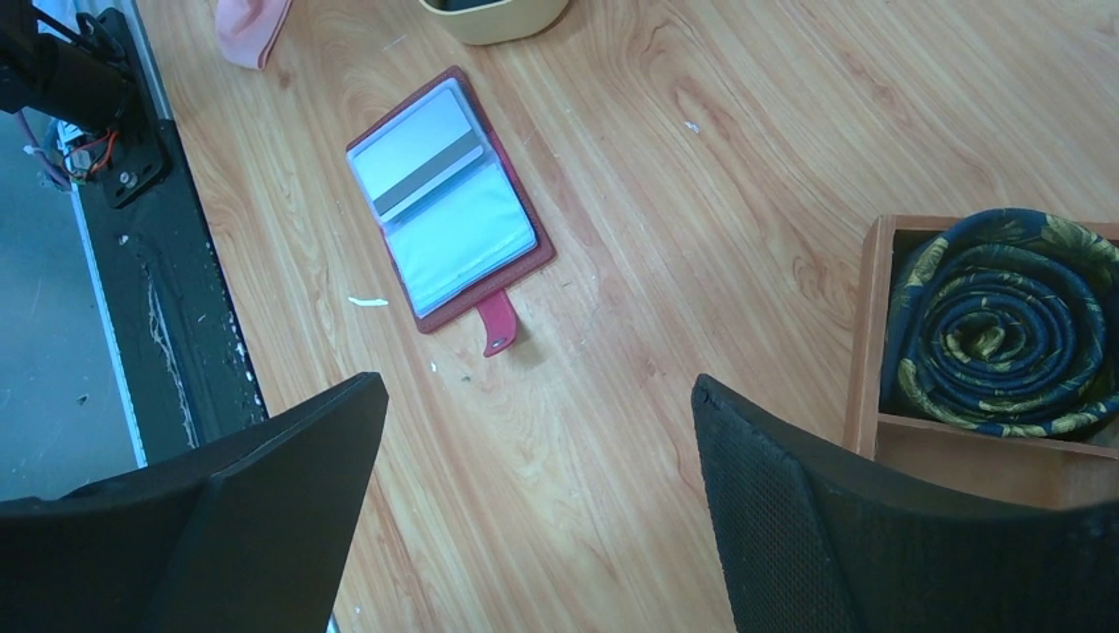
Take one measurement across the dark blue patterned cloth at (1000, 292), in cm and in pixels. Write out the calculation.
True span ~ 8.7 cm
Edge pixels: (1000, 210), (1000, 435)
Span in pixels = 435 - 210 = 225 px
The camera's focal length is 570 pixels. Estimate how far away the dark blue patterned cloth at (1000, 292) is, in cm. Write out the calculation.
Distance from the camera = focal length * true span / span in pixels = 570 * 8.7 / 225 = 22.0 cm
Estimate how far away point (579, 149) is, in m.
0.357
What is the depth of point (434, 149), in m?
0.376
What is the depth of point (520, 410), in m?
0.346
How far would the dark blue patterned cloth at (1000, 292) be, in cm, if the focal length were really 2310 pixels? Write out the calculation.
Distance from the camera = focal length * true span / span in pixels = 2310 * 8.7 / 225 = 89.3 cm
